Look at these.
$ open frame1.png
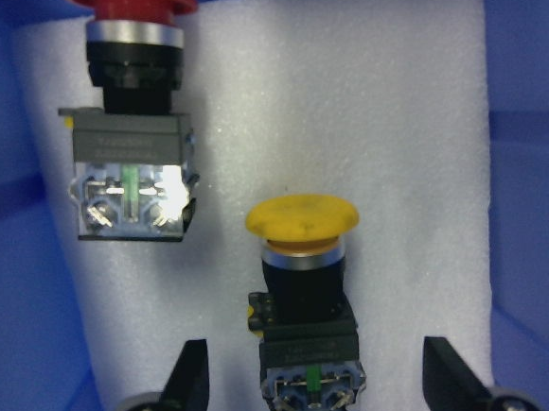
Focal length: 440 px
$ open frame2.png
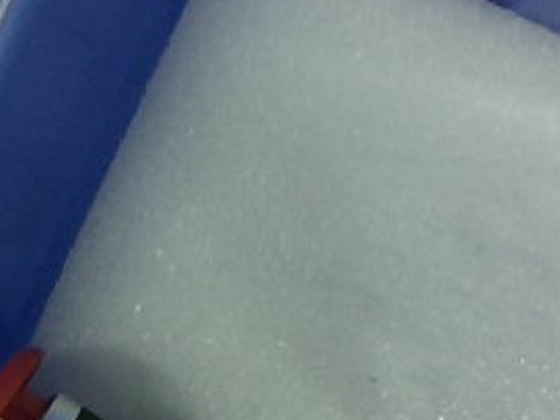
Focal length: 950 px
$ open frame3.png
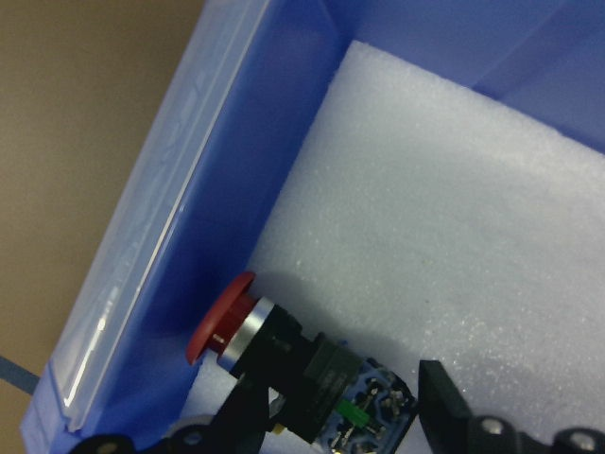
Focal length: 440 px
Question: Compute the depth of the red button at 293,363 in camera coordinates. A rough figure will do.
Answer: That's 15 centimeters.

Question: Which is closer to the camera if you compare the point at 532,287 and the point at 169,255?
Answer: The point at 169,255.

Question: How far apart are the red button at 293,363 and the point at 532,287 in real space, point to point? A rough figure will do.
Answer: Roughly 10 centimeters.

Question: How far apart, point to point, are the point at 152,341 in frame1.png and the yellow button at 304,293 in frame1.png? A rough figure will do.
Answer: Roughly 7 centimeters.

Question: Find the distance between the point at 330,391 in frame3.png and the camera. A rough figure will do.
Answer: I'd say 14 centimeters.

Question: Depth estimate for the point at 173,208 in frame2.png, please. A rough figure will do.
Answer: Approximately 21 centimeters.

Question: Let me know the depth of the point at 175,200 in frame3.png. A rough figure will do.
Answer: Around 14 centimeters.

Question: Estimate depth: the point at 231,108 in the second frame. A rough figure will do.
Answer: 21 centimeters from the camera.

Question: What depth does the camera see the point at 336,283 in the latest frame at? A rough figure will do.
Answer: It's 18 centimeters away.

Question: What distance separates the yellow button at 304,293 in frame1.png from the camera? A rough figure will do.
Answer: Roughly 15 centimeters.

